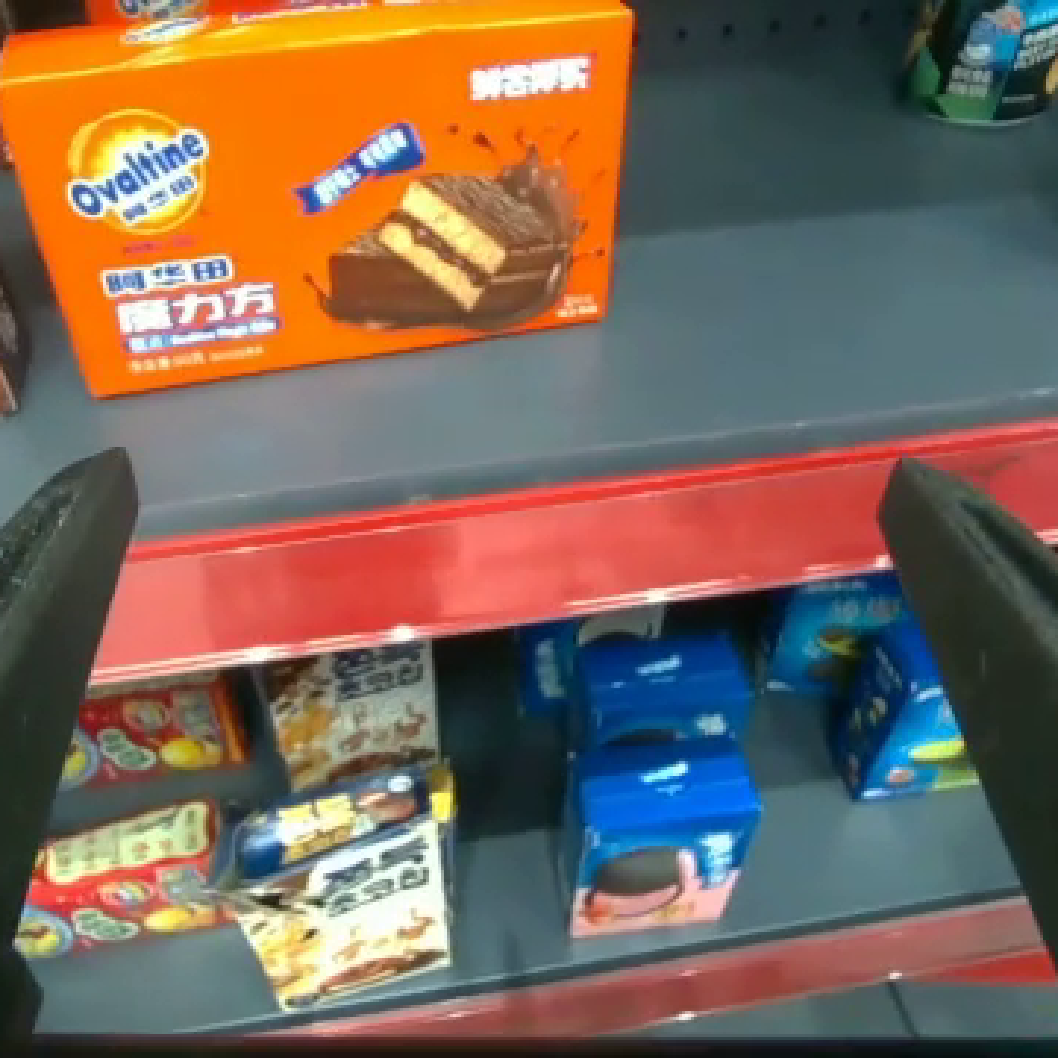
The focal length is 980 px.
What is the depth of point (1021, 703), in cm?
9.6
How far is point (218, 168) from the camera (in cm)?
26.7
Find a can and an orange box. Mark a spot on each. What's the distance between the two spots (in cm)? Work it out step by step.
Can: at (991, 48), depth ≈ 41.6 cm
Orange box: at (324, 177), depth ≈ 27.7 cm
Difference across the image ≈ 29.2 cm
Depth difference = 41.6 - 27.7 = 13.9 cm
Total distance = √(difference across the image² + depth difference²) = √(29.2² + 13.9²) = 32.3 cm
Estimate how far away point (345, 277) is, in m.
0.299
